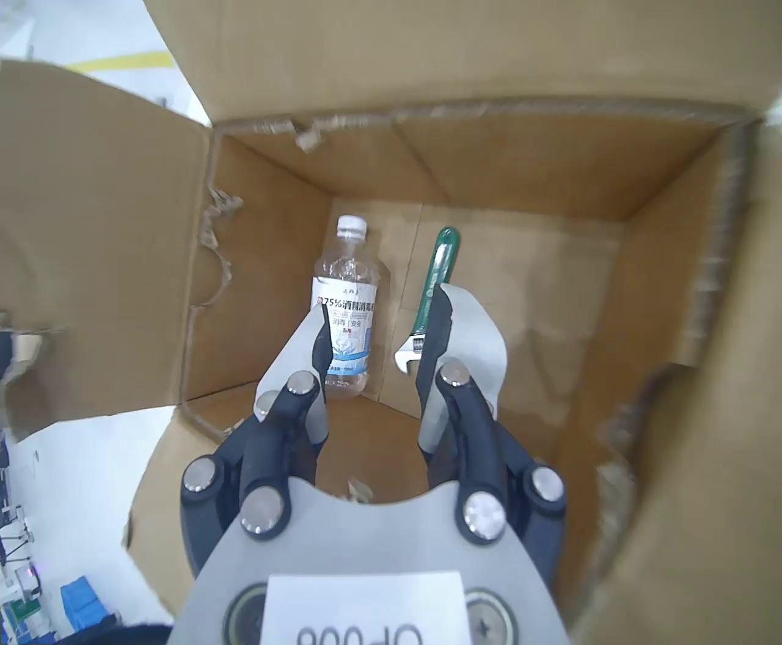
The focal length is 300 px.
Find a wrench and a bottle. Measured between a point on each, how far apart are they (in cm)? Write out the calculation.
Wrench: pixel (436, 261), depth: about 28.6 cm
Bottle: pixel (345, 292), depth: about 27.3 cm
Gap in the image plane: about 9.2 cm
Depth gap = 28.6 - 27.3 = 1.3 cm
Total distance = sqrt(gap in the image plane^2 + depth gap^2) = sqrt(9.2^2 + 1.3^2) = 9.3 cm
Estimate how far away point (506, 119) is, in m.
0.132
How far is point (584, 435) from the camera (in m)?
0.187
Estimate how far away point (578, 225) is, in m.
0.236
